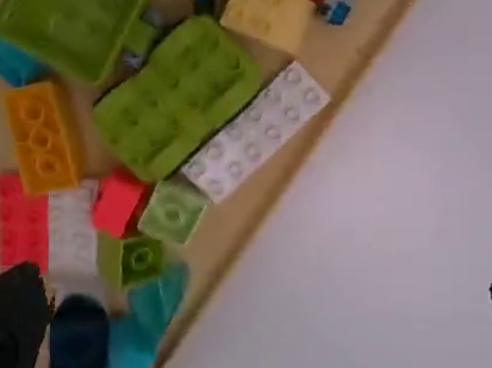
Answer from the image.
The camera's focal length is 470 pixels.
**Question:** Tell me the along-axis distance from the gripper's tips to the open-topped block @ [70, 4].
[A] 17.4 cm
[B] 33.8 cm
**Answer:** [A]

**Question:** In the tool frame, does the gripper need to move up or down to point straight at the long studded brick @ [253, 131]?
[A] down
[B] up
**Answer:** [A]

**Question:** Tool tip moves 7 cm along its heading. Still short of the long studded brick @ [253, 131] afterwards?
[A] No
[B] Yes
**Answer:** [B]

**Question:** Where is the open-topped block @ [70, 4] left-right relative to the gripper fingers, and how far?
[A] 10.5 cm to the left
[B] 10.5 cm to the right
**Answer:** [A]

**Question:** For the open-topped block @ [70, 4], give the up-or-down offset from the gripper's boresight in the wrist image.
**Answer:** 1.9 cm up

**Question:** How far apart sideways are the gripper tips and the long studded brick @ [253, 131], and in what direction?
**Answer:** 1.1 cm to the left

